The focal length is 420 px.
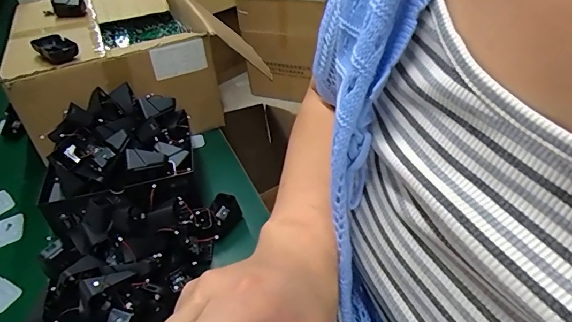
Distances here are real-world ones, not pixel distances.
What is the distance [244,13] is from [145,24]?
4.027 feet

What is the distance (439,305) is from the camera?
0.183 metres

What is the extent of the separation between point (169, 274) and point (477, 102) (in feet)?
1.714

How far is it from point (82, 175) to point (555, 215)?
0.631 metres

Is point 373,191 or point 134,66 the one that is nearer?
point 373,191

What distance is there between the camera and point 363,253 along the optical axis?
232 millimetres

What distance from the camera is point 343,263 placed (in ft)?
0.775

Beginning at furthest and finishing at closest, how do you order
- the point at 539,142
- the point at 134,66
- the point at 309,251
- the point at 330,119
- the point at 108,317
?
the point at 134,66 > the point at 108,317 > the point at 330,119 > the point at 309,251 > the point at 539,142

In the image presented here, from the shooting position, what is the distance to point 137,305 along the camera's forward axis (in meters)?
0.494

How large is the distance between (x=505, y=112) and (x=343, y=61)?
10.5 centimetres

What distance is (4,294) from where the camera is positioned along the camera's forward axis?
607mm

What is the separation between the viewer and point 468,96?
0.167 meters

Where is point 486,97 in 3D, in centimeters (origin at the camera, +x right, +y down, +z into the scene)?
(7.6, -2.4, 16.1)

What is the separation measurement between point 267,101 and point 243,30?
1.807ft

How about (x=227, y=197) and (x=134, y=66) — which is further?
(x=134, y=66)

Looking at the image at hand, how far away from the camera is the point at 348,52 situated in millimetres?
237

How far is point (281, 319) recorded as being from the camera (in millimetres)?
173

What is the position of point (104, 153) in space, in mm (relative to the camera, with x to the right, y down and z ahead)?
(-282, -11, 637)

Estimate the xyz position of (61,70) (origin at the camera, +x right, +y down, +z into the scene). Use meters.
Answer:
(-0.383, -0.154, 0.696)

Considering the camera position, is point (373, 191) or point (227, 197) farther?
point (227, 197)

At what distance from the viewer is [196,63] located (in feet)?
2.589

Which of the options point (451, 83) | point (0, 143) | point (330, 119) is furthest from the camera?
point (0, 143)

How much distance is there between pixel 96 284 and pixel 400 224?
0.401m
